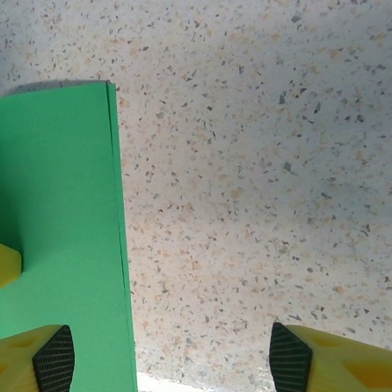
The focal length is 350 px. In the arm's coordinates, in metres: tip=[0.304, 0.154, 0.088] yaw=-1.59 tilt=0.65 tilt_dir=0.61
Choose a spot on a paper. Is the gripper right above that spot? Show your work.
Paper: at (53, 202)
Going straight down, the gripper lands at: (239, 292)
Gap right in the image ~ -0.108 m
Gap up in the image ~ 0.048 m
Image right, in the arm's axes = (cos(yaw), sin(yaw)) = (cos(-1.59), sin(-1.59)) = (-0.019, -1.000)
Image up, in the arm's axes = (-sin(yaw), cos(yaw)) = (1.000, -0.019)
Move = gap right * image right + gap up * image up = -0.108 * (-0.019, -1.000) + 0.048 * (1.000, -0.019) = (0.050, 0.107) m
Target = tip + move = (0.304, 0.154) + (0.050, 0.107) = (0.354, 0.261) m
Length of the move = sqrt(0.050**2 + 0.107**2) = 0.118 m
Lined up (within 0.02 m)? 0.118 >= 0.02, so no
